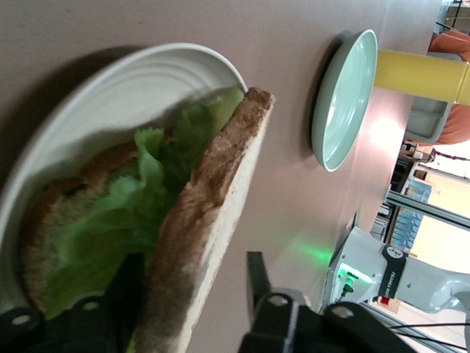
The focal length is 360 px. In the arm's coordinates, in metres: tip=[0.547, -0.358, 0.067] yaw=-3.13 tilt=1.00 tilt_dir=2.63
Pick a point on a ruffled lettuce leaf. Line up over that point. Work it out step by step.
Ruffled lettuce leaf: pixel (137, 202)
Spot straight below the gripper: (122, 226)
Error right in the image ≈ 0.012 m
Error up in the image ≈ 0.009 m
Image right, in the arm's axes = (cos(yaw), sin(yaw)) = (cos(-3.13), sin(-3.13)) = (-1.000, -0.012)
Image up, in the arm's axes = (-sin(yaw), cos(yaw)) = (0.012, -1.000)
Move = error right × image right + error up × image up = 0.012 × (-1.000, -0.012) + 0.009 × (0.012, -1.000) = (-0.012, -0.009) m
Target = tip + move = (0.547, -0.358) + (-0.012, -0.009) = (0.535, -0.367) m
Length of the move = √((-0.012)² + (-0.009)²) = 0.015 m
Lined up before moving (within 0.02 m)? 0.015 < 0.02, so yes
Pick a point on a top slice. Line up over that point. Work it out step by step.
Top slice: pixel (220, 169)
Spot straight below the gripper: (122, 226)
Error right in the image ≈ 0.022 m
Error up in the image ≈ 0.045 m
Image right, in the arm's axes = (cos(yaw), sin(yaw)) = (cos(-3.13), sin(-3.13)) = (-1.000, -0.012)
Image up, in the arm's axes = (-sin(yaw), cos(yaw)) = (0.012, -1.000)
Move = error right × image right + error up × image up = 0.022 × (-1.000, -0.012) + 0.045 × (0.012, -1.000) = (-0.021, -0.045) m
Target = tip + move = (0.547, -0.358) + (-0.021, -0.045) = (0.526, -0.403) m
Length of the move = √((-0.021)² + (-0.045)²) = 0.050 m
Lined up before moving (within 0.02 m)? 0.050 ≥ 0.02, so no
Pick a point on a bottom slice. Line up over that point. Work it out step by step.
Bottom slice: pixel (45, 210)
Spot straight below the gripper: (122, 226)
Error right in the image ≈ -0.030 m
Error up in the image ≈ 0.027 m
Image right, in the arm's axes = (cos(yaw), sin(yaw)) = (cos(-3.13), sin(-3.13)) = (-1.000, -0.012)
Image up, in the arm's axes = (-sin(yaw), cos(yaw)) = (0.012, -1.000)
Move = error right × image right + error up × image up = -0.030 × (-1.000, -0.012) + 0.027 × (0.012, -1.000) = (0.030, -0.027) m
Target = tip + move = (0.547, -0.358) + (0.030, -0.027) = (0.577, -0.385) m
Length of the move = √(0.030² + (-0.027)²) = 0.040 m
Lined up before moving (within 0.02 m)? 0.040 ≥ 0.02, so no
